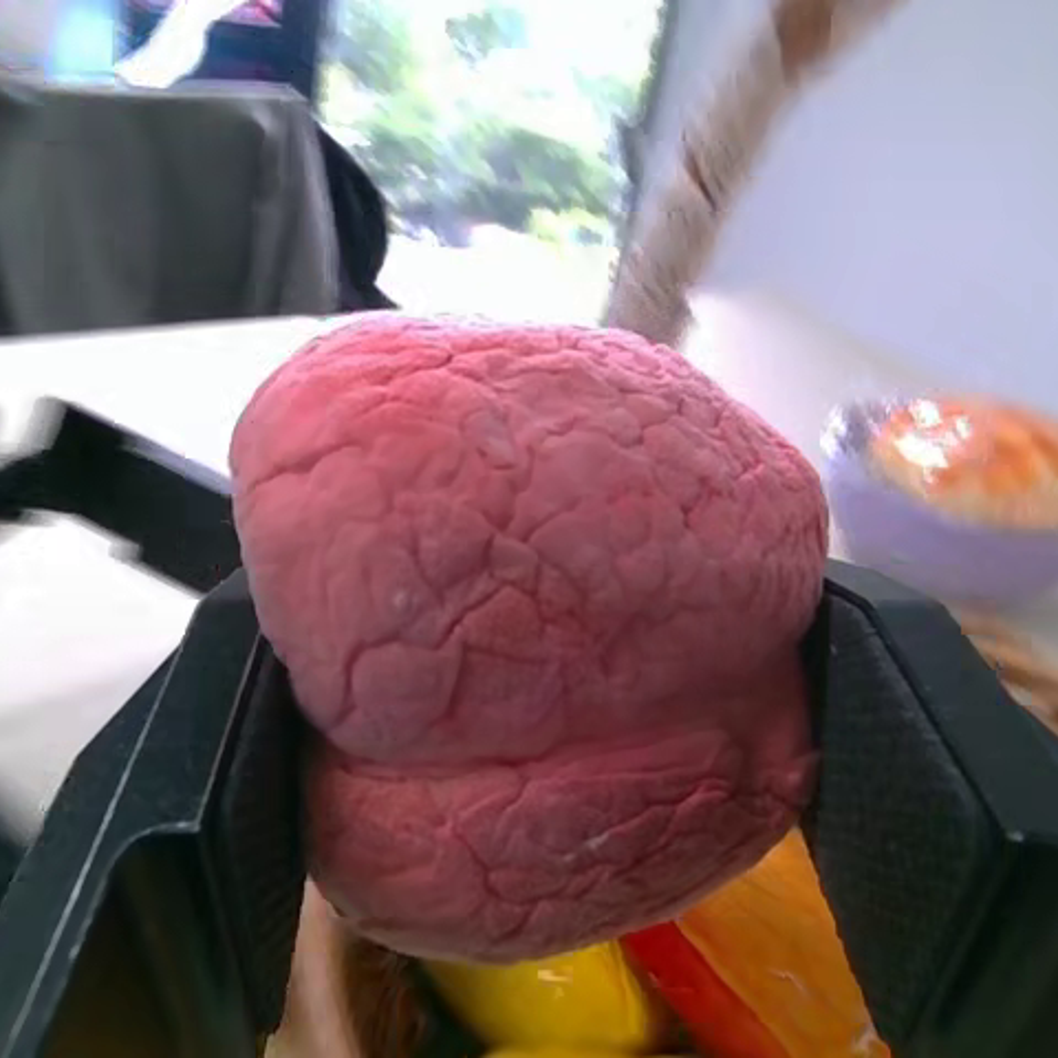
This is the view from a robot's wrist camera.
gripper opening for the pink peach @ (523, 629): 1.9 inches
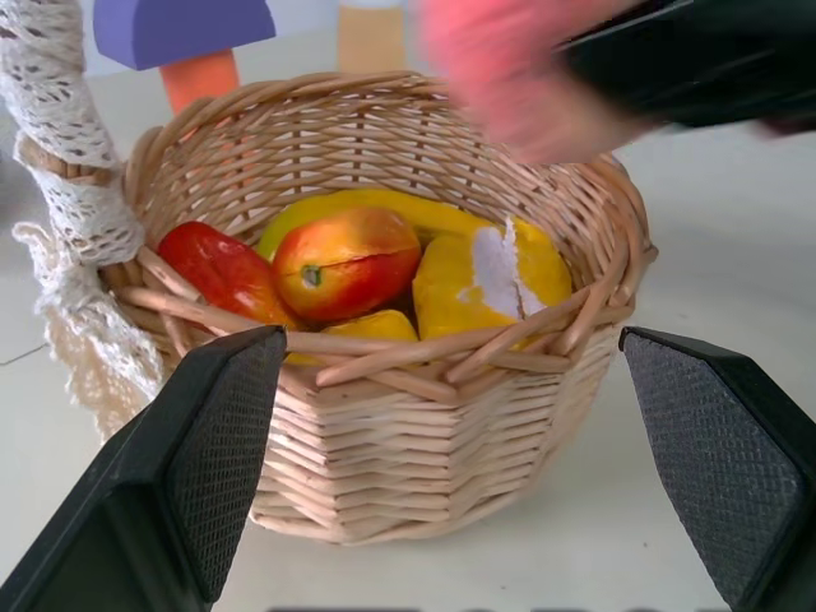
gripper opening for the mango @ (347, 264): 1.7 inches
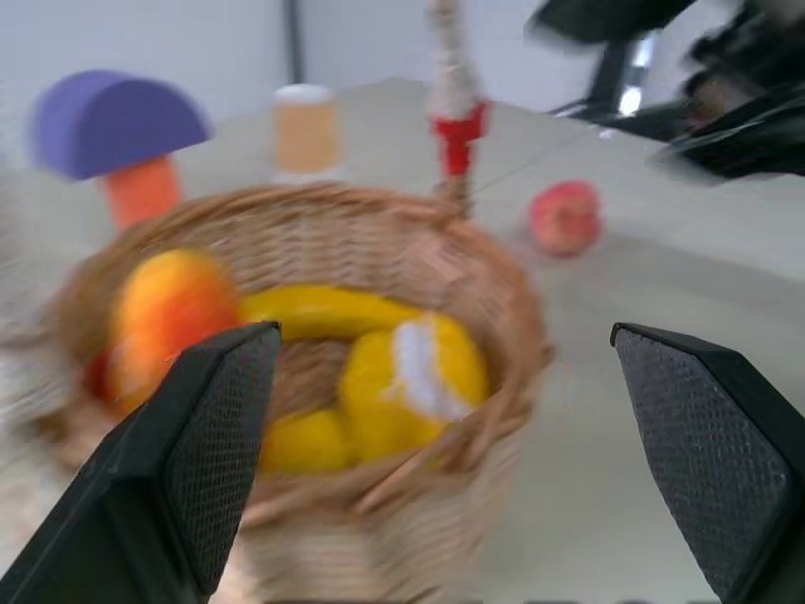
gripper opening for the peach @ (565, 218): 2.3 inches
